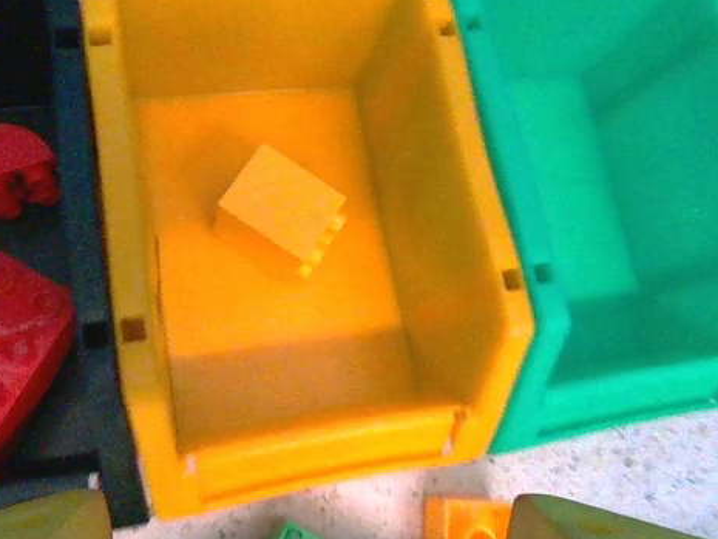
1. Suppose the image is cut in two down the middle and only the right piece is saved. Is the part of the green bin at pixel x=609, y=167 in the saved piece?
yes
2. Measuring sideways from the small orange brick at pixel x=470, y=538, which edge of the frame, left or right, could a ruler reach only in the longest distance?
left
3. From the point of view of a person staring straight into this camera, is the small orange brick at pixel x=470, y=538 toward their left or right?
left
